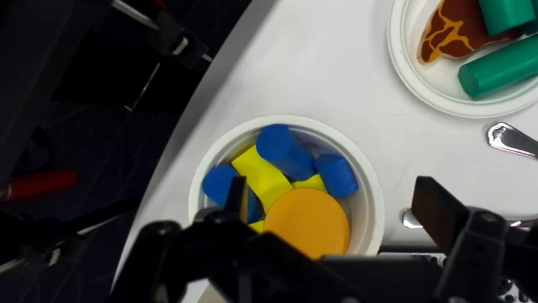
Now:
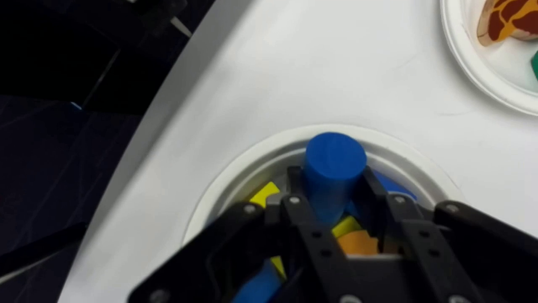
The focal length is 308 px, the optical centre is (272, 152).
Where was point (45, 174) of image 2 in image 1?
[90, 163]
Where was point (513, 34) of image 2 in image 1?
[443, 56]
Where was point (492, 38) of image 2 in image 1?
[424, 60]
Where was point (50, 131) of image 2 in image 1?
[95, 125]
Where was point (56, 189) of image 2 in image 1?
[100, 176]
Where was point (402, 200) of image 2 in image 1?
on the gripper
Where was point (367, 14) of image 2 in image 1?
[336, 43]
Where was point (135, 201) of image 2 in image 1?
[174, 176]
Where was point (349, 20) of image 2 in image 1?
[323, 47]
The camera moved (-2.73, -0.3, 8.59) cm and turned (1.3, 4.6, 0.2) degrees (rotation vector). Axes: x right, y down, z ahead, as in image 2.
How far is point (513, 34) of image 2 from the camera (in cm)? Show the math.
Same point in image 1: (443, 56)
Lens distortion: small
Without the rotation = (443, 56) rotated by (-1.3, -4.6, -0.2) degrees = (411, 67)
Parallax in x = 411 - 513 = -102 px
Pixels from centre = 411 - 272 = 139 px
Depth = (focal length · move right - pixels from centre · move ahead) / parallax = (308 · (-2.73) - 139 · 8.59) / (-102) = (-840.84 - 1194.01) / (-102) = -2034.85 / (-102) = 19.9 cm
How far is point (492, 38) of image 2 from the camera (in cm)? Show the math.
Same point in image 1: (424, 60)
Lens distortion: small
Without the rotation = (424, 60) rotated by (-1.3, -4.6, -0.2) degrees = (393, 70)
Parallax in x = 393 - 492 = -99 px
Pixels from centre = 393 - 272 = 121 px
Depth = (focal length · move right - pixels from centre · move ahead) / parallax = (308 · (-2.73) - 121 · 8.59) / (-99) = (-840.84 - 1039.39) / (-99) = -1880.23 / (-99) = 19.0 cm
